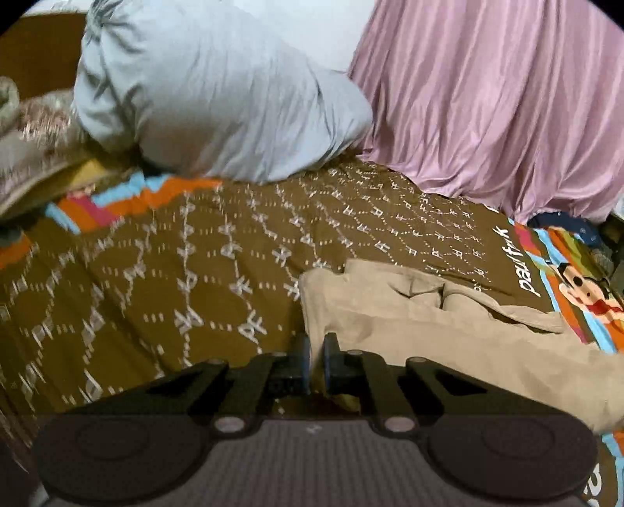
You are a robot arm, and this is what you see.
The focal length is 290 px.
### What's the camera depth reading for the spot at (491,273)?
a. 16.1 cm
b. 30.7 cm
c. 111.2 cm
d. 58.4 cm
d.

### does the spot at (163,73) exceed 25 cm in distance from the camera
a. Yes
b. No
a.

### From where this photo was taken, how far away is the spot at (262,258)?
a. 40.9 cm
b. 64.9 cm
a.

